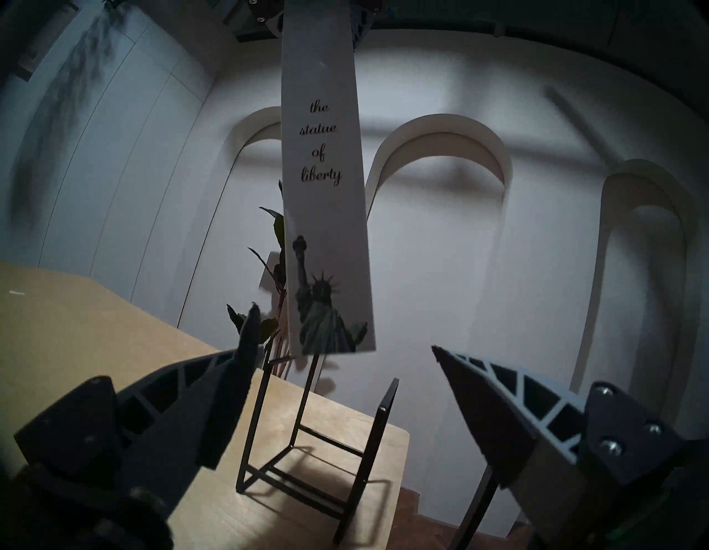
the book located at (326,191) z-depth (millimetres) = 131
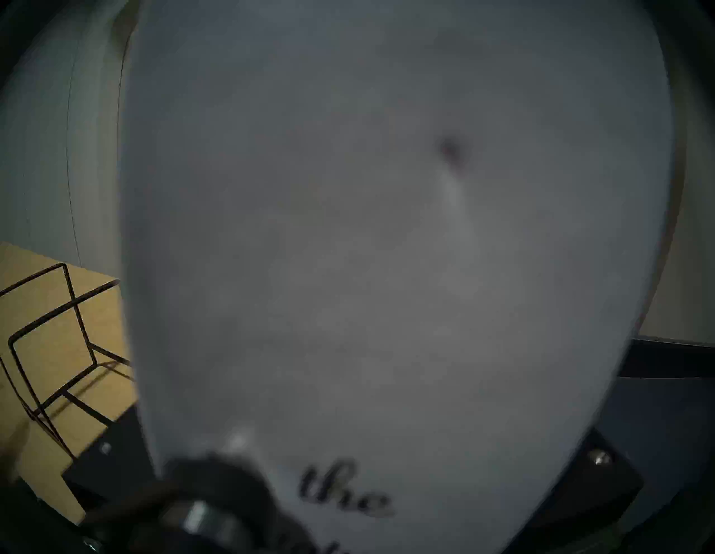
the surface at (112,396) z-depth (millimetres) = 253
